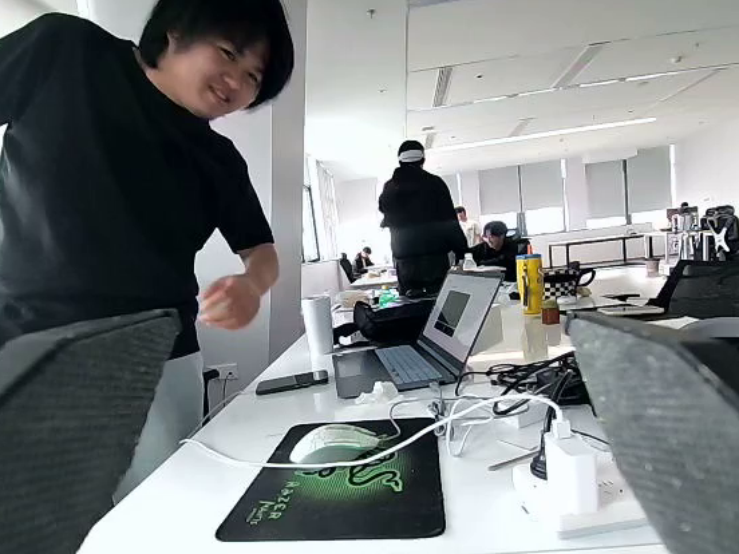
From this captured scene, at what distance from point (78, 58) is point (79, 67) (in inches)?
0.63

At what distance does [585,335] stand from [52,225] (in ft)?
2.66

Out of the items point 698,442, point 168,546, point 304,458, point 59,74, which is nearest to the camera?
point 698,442

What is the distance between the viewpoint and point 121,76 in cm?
73.5

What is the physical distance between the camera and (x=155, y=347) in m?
0.08

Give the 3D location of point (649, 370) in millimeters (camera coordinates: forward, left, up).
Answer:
(64, -44, -15)

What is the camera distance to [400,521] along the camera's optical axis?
0.41m

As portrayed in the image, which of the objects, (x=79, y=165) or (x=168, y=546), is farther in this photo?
(x=79, y=165)

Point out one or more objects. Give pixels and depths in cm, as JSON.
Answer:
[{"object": "green mat", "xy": [336, 494], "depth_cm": 46.4}]

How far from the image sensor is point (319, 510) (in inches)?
17.20

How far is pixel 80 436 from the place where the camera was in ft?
0.20

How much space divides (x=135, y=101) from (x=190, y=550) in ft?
2.40

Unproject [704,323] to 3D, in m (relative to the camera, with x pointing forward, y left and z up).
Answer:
(0.655, -0.539, -0.075)

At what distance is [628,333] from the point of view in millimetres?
68

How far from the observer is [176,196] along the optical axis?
2.598ft

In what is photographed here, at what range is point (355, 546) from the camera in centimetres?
37.7

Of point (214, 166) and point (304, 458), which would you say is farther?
point (214, 166)

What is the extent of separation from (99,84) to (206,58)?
0.611 feet
